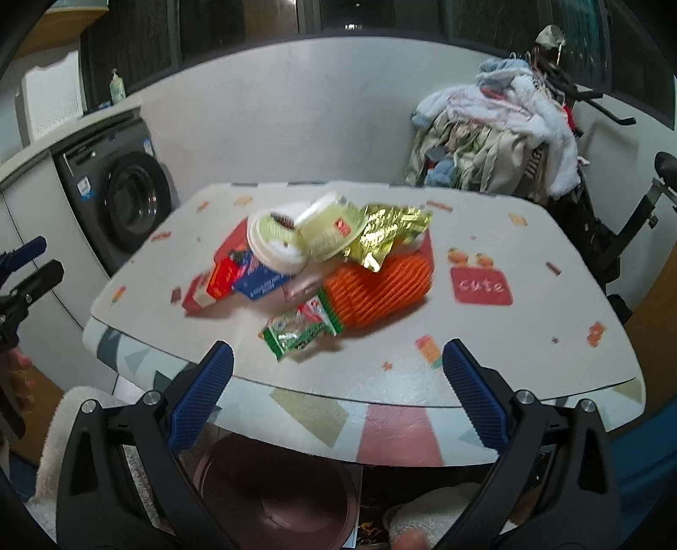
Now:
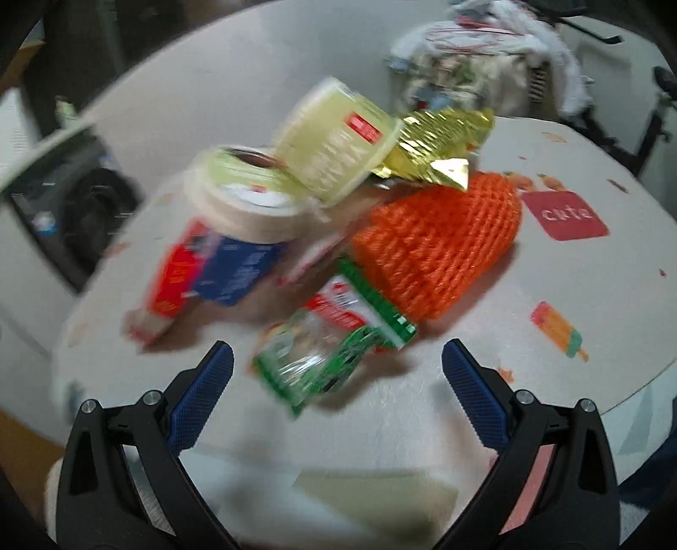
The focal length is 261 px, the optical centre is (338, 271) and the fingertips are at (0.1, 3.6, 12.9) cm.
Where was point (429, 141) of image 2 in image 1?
[378, 235]
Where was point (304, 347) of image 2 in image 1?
[292, 327]
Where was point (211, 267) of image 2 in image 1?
[249, 276]
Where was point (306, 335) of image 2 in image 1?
[294, 322]
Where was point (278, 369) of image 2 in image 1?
[276, 336]
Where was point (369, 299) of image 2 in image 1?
[327, 311]
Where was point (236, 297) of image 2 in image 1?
[260, 296]
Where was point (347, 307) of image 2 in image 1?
[316, 312]
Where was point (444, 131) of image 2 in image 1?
[391, 229]
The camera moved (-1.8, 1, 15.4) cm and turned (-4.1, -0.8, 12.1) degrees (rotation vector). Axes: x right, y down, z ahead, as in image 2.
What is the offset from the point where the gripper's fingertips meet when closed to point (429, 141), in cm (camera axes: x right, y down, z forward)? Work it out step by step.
In image 1: (378, 235)
Lens distortion: too large to triangulate
Depth ≈ 13.7 cm
Right of the camera ≈ 5.5 cm
Down from the camera ≈ -7.9 cm
From the fingertips = (right, down, depth) − fingertips = (5.5, -7.9, 13.7) − (0.1, 3.6, 12.9) = (5.4, -11.5, 0.8) cm
If I closed now, would that point be between the fingertips? no
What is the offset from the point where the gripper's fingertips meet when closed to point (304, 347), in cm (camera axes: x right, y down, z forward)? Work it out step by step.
In image 1: (292, 327)
Lens distortion: small
Corrected for the turn = (292, 327) rotated by (4.1, 0.8, -12.1) degrees = (307, 316)
Parallax in y = 316 − 347 = -31 px
Pixels from centre = 316 − 271 = 45 px
Depth = (focal length × move down − pixels from centre × move ahead) / parallax = (261 × 1 − 45 × 15.4) / (-31) = (261 − 693) / (-31) = -432 / (-31) = 13.9 cm
Right of the camera ≈ -1.9 cm
Down from the camera ≈ 4.2 cm
From the fingertips = (right, down, depth) − fingertips = (-1.9, 4.2, 13.9) − (0.1, 3.6, 12.9) = (-2.0, 0.6, 1.0) cm
If I closed now, would that point be between the fingertips? maybe
